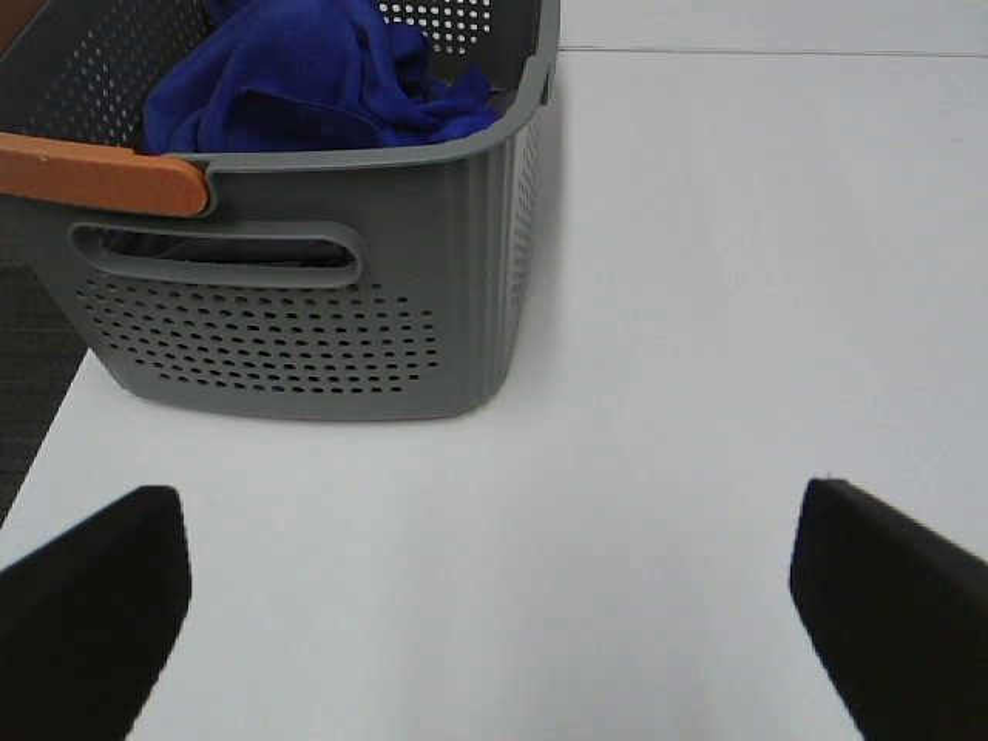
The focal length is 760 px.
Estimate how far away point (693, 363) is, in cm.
45.4
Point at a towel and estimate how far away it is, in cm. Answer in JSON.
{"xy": [311, 76], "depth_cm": 48.7}
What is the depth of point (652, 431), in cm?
42.4
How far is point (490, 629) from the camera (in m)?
0.355
